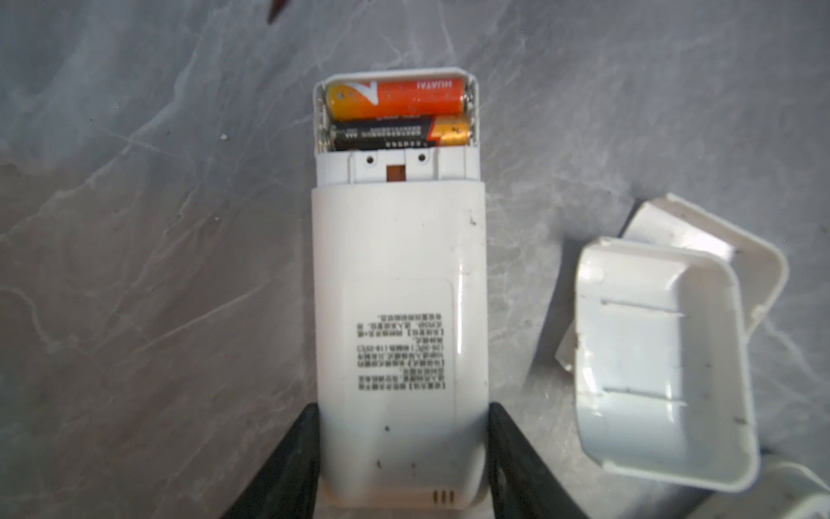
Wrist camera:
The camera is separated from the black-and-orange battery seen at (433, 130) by 8.9 centimeters.
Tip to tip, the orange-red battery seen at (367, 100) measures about 4.3 centimeters.
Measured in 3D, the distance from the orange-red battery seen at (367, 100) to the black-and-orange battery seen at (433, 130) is 2.2 centimeters.
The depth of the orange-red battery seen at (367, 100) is 8.9 centimeters.
